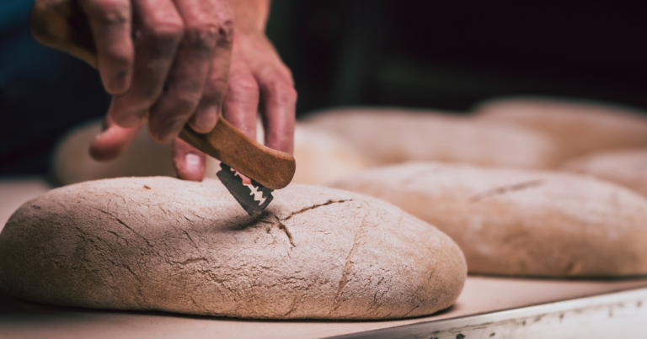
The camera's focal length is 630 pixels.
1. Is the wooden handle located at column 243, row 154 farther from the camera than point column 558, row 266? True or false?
False.
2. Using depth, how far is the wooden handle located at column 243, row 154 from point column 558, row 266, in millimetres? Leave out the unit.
374
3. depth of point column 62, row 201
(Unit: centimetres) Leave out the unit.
48.6
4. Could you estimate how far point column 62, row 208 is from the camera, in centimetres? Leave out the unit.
47.9
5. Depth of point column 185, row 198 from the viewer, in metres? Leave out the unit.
0.489
